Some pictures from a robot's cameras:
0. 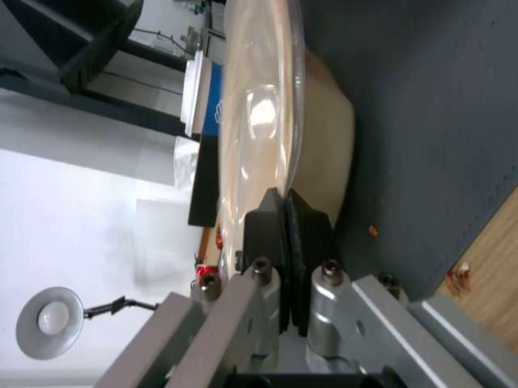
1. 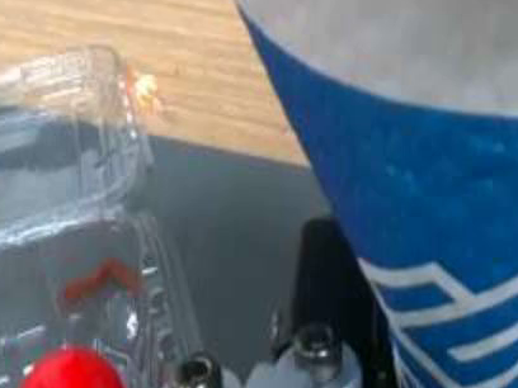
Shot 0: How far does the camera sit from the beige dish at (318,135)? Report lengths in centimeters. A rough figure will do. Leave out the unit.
16
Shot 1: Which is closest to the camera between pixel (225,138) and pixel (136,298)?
pixel (136,298)
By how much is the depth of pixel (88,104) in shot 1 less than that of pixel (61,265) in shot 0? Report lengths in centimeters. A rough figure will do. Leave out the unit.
62
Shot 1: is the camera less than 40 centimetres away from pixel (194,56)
Yep
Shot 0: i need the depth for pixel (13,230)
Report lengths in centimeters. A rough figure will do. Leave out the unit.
79
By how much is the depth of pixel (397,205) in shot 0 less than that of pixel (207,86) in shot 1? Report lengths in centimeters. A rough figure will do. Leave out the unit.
12
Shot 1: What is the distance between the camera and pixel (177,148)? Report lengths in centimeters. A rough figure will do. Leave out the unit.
23
